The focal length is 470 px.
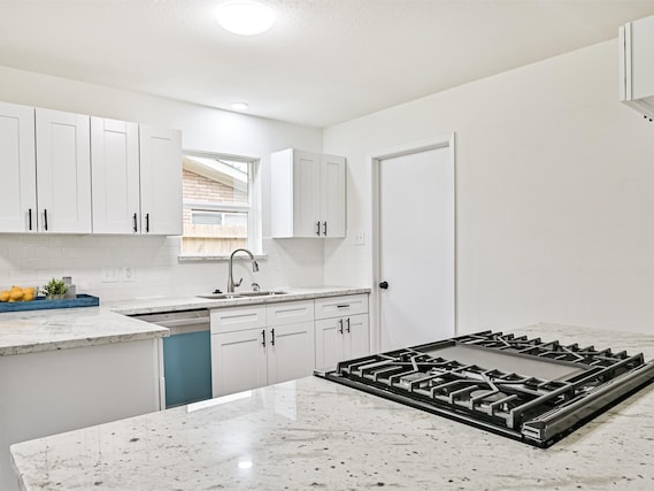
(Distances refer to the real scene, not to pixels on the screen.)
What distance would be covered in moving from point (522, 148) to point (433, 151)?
31.3 inches

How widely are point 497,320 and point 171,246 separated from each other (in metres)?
2.49

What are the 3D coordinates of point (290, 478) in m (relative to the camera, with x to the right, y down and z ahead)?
(-0.06, 0.37, 0.75)

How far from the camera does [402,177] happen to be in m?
3.97

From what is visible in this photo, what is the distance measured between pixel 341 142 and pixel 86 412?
324 cm

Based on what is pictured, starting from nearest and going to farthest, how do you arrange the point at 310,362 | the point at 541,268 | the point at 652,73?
the point at 652,73
the point at 541,268
the point at 310,362

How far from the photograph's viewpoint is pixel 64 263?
3.24m

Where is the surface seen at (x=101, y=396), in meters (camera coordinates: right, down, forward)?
(-0.95, 0.63, 2.01)

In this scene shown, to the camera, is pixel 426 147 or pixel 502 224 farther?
pixel 426 147

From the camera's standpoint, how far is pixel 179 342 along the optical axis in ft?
9.82

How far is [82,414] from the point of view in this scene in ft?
6.48

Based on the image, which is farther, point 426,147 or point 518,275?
point 426,147

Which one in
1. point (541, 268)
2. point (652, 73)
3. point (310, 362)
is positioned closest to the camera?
point (652, 73)

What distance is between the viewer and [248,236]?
14.1ft

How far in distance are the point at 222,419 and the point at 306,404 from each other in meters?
0.20

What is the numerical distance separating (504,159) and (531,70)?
1.89ft

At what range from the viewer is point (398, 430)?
3.08 feet

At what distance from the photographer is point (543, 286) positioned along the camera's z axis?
115 inches

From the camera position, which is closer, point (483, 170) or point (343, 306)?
point (483, 170)

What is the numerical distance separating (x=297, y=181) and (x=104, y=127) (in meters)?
1.57

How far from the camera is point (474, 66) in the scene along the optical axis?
120 inches

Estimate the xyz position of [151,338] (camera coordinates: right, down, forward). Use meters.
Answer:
(-0.78, 0.41, 2.11)

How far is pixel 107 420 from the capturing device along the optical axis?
6.72 feet
